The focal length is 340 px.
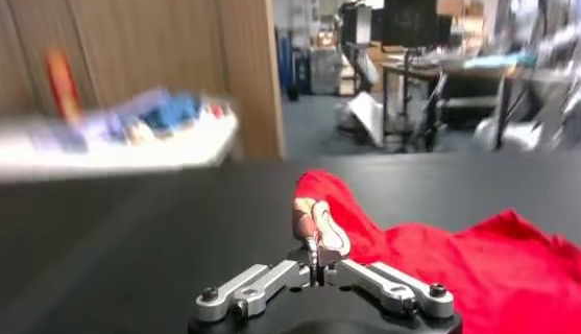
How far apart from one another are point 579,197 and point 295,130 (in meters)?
3.52

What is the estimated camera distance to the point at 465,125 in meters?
3.61

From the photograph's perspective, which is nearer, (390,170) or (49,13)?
(390,170)

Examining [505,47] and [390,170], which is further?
[505,47]

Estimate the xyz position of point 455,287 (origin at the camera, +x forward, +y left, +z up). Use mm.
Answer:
(259, -128, -93)

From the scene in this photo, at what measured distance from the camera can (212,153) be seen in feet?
2.40

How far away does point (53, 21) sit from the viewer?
1.19 m

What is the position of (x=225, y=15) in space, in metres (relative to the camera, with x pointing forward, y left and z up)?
(1.189, 0.221, 0.520)

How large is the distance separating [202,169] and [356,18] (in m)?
2.58

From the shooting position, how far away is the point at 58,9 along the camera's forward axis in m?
1.17

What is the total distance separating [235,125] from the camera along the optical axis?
0.97 m

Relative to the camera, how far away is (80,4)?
1.18 metres

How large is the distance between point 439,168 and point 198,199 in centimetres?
36.3

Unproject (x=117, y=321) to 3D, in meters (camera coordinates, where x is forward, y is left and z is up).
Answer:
(0.265, 0.134, -0.120)

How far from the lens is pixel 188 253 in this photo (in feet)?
1.15

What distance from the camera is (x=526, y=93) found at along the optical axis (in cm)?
265.8

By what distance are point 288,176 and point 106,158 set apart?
40.7 centimetres

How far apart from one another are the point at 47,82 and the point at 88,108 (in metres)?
0.16

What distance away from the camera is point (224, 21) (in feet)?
3.98

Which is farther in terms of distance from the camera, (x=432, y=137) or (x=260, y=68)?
(x=432, y=137)

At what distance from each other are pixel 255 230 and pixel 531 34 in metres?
2.77

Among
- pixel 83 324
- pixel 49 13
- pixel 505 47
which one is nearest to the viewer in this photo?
pixel 83 324

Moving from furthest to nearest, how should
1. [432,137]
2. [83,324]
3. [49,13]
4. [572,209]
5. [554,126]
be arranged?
[432,137] → [554,126] → [49,13] → [572,209] → [83,324]
